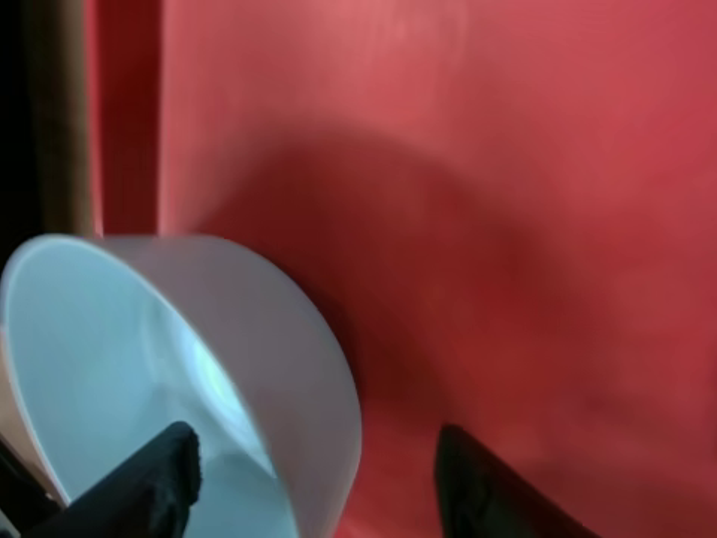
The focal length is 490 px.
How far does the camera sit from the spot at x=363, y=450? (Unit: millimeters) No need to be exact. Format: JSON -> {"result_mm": 141}
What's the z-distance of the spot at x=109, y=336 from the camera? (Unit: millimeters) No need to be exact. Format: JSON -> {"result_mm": 155}
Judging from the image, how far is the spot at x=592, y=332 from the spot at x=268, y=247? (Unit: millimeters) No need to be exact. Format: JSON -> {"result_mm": 83}
